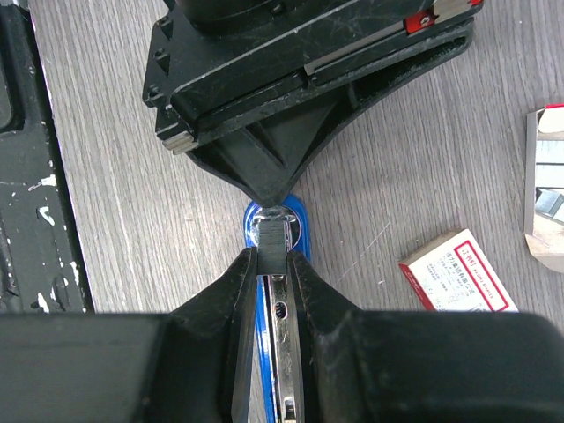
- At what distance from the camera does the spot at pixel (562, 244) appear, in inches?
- Depth: 7 inches.
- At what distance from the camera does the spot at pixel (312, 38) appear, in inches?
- Depth: 3 inches.
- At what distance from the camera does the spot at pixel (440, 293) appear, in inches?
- Depth: 7 inches.
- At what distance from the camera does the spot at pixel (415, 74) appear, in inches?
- Depth: 4 inches.
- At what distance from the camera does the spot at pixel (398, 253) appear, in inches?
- Depth: 8 inches.
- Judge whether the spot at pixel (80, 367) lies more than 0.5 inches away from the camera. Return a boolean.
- true
